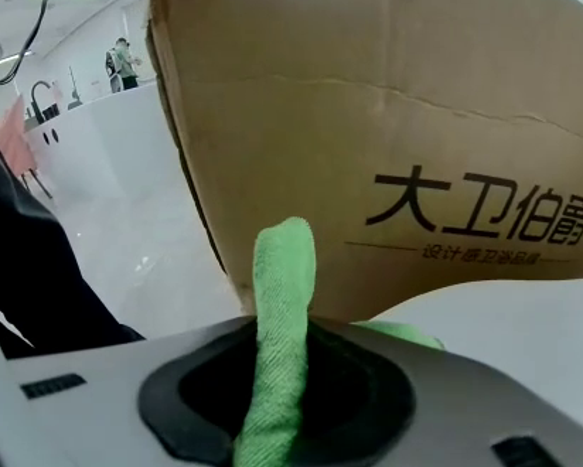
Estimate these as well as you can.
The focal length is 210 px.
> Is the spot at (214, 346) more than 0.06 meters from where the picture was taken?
yes
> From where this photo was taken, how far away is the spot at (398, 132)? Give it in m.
about 0.161 meters
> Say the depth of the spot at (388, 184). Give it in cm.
about 19.4 centimeters
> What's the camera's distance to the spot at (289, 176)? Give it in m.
about 0.213 meters
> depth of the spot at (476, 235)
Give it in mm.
about 204 millimeters
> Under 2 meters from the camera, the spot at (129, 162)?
yes
